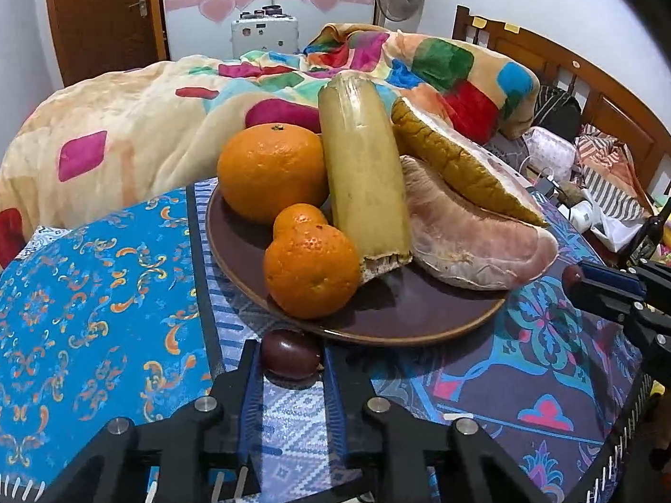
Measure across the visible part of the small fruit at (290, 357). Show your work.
Actual size ≈ 2.1 cm
Edges: (287, 381), (294, 331)
Apparent size = √((294 − 287)² + (381 − 331)²) = 50 px
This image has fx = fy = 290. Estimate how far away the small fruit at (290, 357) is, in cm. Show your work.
Depth = focal length × actual size ÷ apparent size = 290 × 2.1 ÷ 50 = 12.2 cm
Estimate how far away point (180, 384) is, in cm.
11.8
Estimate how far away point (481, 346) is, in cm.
12.1
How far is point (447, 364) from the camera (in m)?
0.117
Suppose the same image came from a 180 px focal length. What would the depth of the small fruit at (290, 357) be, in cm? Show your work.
Depth = focal length × actual size ÷ apparent size = 180 × 2.1 ÷ 50 = 7.6 cm
